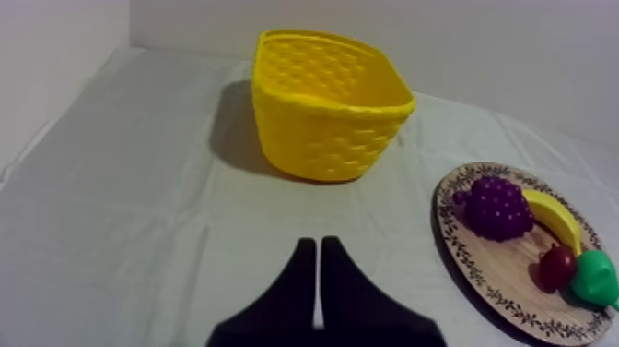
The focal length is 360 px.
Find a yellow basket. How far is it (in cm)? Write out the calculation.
Location: (317, 131)
Edges: (253, 96), (406, 119)
Span in the image = sqrt((406 - 253)^2 + (119 - 96)^2) = 155 px
Physical span: about 17.2 cm
Depth = focal length * physical span / span in the image = 360 * 17.2 / 155 = 39.9 cm
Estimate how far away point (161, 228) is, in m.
0.338
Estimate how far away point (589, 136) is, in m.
0.757
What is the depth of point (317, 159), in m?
0.402
